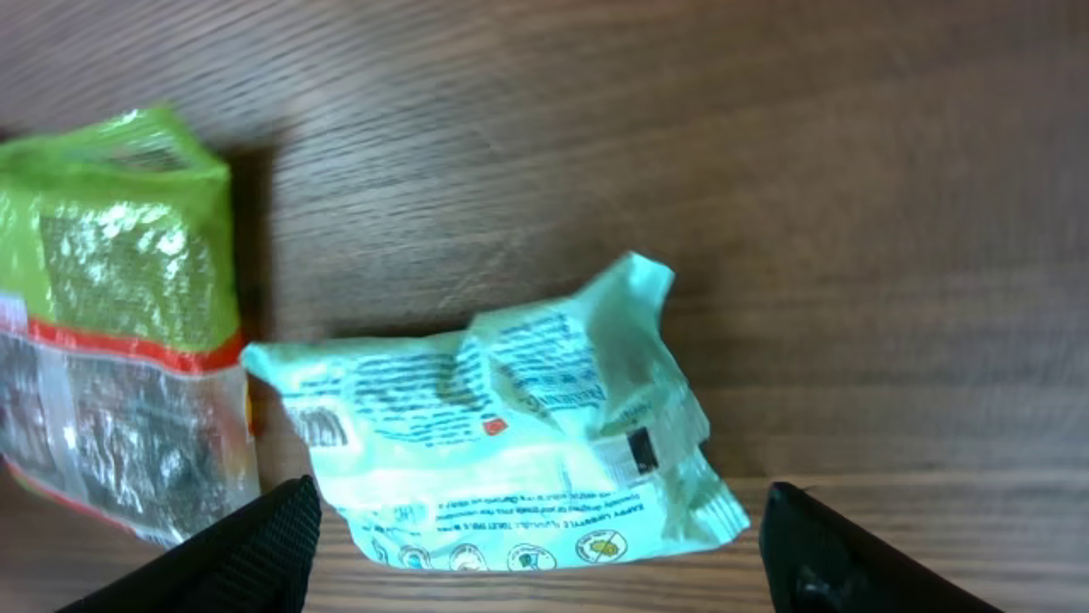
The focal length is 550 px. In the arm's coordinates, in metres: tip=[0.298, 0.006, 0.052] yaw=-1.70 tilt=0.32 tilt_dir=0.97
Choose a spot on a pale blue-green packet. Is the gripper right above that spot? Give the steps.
Pale blue-green packet: at (504, 435)
Spot straight below the gripper: (582, 415)
Error right in the picture ≈ -0.019 m
Error up in the picture ≈ -0.008 m
Picture right, in the arm's axes = (cos(yaw), sin(yaw)) = (cos(-1.70), sin(-1.70)) = (-0.129, -0.992)
Picture up, in the arm's axes = (-sin(yaw), cos(yaw)) = (0.992, -0.129)
Move = error right · picture right + error up · picture up = -0.019 · (-0.129, -0.992) + (-0.008) · (0.992, -0.129) = (-0.005, 0.020) m
Goal = tip + move = (0.298, 0.006) + (-0.005, 0.020) = (0.293, 0.026) m
Distance to move = √((-0.005)² + 0.020²) = 0.021 m
Lined up (within 0.02 m)? 0.021 ≥ 0.02, so no
